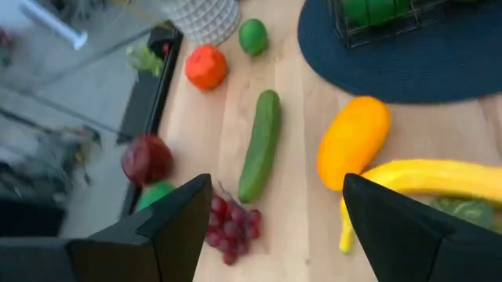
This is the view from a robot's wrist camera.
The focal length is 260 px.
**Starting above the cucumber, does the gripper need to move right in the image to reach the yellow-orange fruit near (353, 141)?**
yes

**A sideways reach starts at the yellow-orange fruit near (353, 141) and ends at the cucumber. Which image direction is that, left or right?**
left

